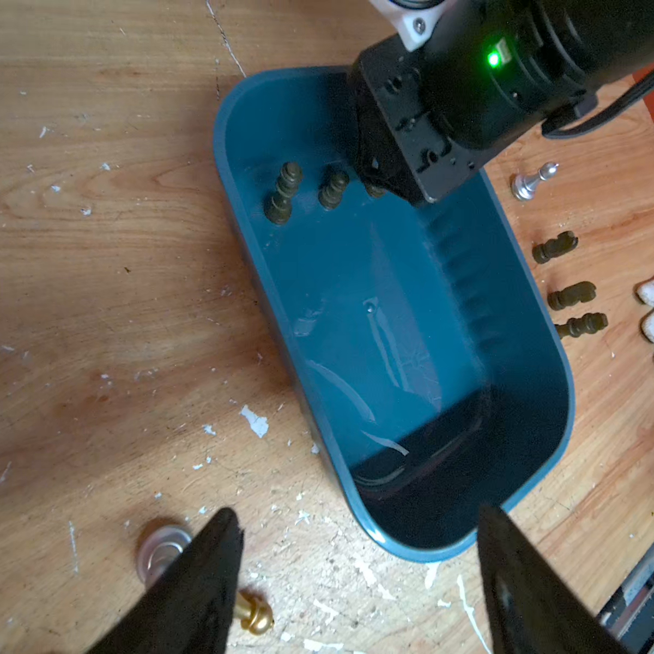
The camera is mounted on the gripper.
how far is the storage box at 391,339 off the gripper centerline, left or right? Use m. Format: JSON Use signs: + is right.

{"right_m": 0.026}

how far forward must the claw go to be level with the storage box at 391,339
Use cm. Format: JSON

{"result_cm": 16.1}

